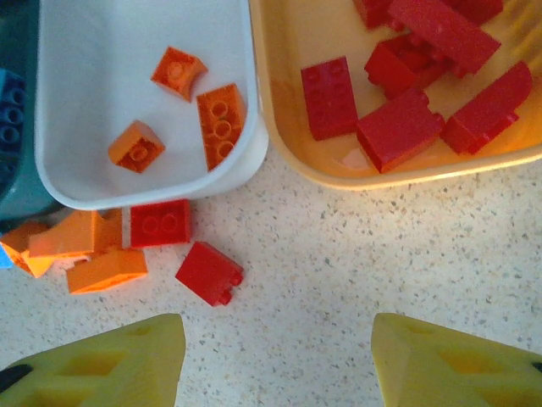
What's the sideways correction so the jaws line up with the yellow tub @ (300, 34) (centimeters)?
I need to move sideways to line up with the yellow tub @ (300, 34), and the move is 1.9 cm right.

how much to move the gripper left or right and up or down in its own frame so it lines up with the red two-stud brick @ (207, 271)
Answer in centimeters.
The sideways and vertical offset from the gripper's axis to the red two-stud brick @ (207, 271) is 4.7 cm left and 7.3 cm down.

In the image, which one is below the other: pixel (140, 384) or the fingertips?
Pixel (140, 384) appears below the fingertips in the image.

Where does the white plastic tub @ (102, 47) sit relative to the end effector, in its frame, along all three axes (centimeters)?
The displacement from the fingertips to the white plastic tub @ (102, 47) in the end-effector frame is 15.4 cm left, 7.0 cm up and 25.8 cm forward.

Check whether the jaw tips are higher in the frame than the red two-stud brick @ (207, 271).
No.

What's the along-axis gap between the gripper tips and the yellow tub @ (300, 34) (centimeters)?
In the pointing direction, the distance still to close between the jaws and the yellow tub @ (300, 34) is 21.5 cm.

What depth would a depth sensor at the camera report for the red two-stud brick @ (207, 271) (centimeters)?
The camera is separated from the red two-stud brick @ (207, 271) by 23.5 cm.

